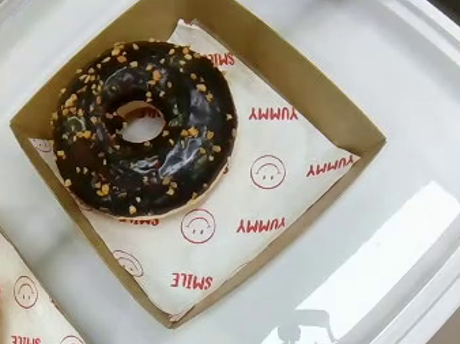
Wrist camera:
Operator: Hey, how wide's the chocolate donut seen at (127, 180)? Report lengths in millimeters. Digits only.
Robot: 88
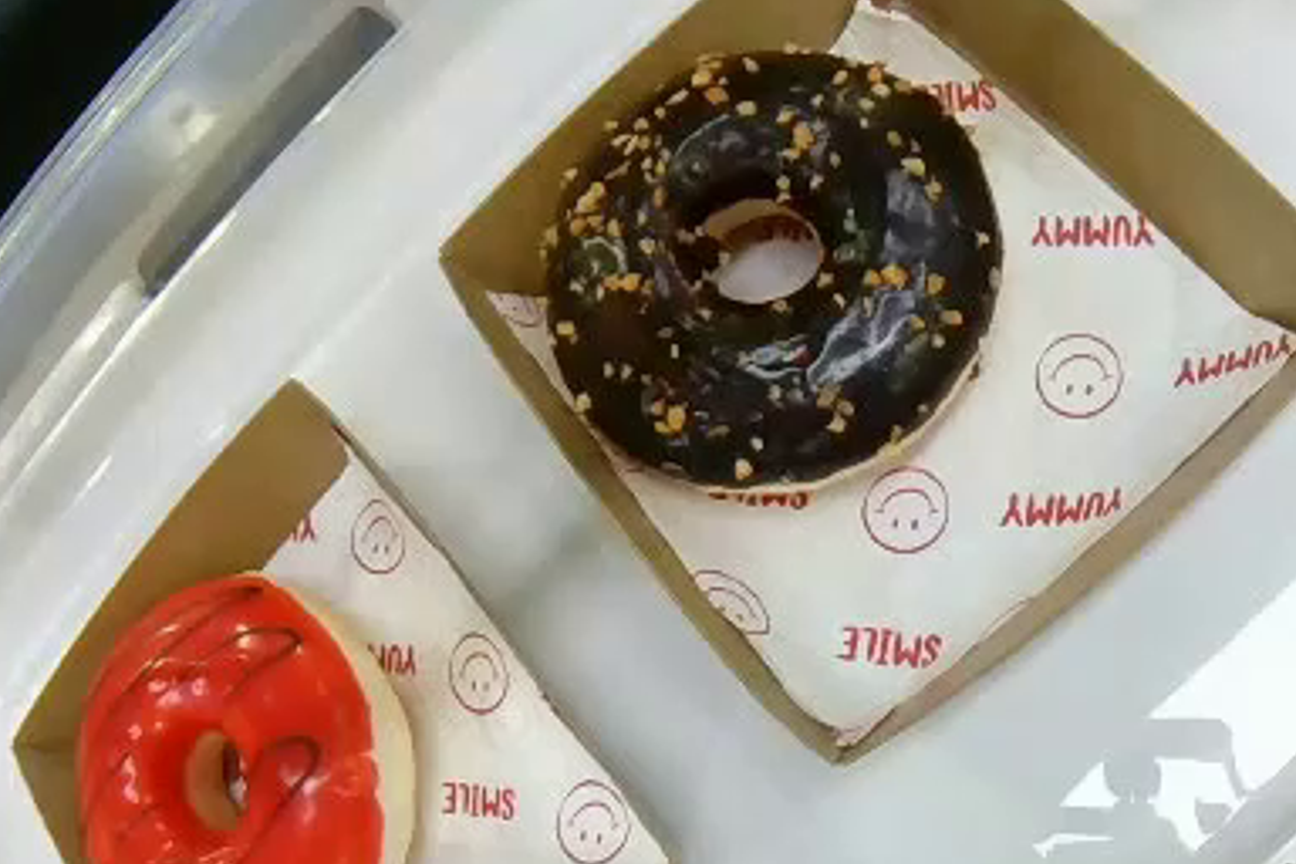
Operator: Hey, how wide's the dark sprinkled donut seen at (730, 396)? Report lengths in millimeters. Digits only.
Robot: 88
